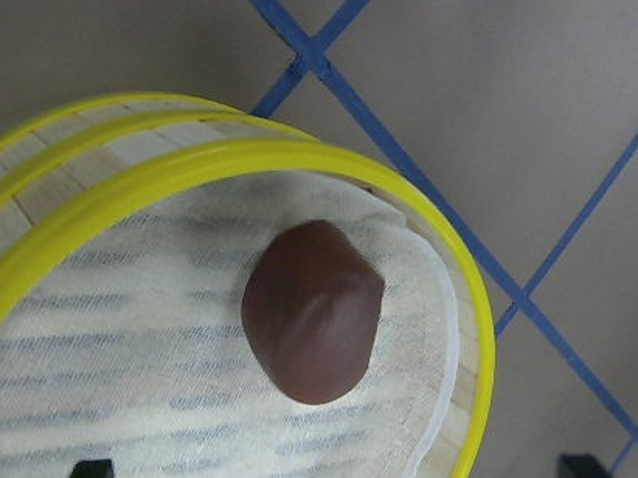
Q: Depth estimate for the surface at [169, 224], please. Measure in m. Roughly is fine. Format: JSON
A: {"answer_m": 0.24}
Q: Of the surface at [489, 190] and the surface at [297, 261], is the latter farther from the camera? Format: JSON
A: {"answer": false}
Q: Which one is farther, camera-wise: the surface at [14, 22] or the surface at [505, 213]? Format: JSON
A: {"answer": "surface at [505, 213]"}
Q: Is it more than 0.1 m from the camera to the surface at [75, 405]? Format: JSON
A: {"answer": true}
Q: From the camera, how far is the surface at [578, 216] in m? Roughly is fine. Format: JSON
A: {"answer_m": 0.50}
